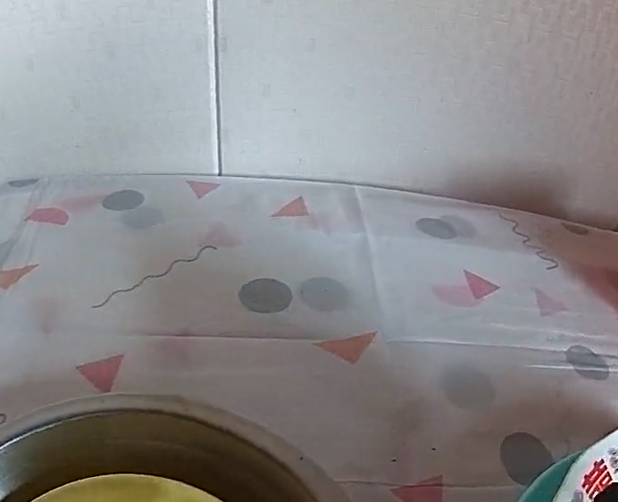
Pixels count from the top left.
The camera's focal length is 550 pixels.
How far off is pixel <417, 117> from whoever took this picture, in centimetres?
approximately 43.0 cm
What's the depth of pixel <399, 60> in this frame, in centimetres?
approximately 40.0 cm
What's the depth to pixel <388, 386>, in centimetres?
approximately 27.4 cm
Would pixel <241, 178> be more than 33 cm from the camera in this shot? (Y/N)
Y
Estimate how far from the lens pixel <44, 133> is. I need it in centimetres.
approximately 40.0 cm
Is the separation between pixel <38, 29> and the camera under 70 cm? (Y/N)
Y
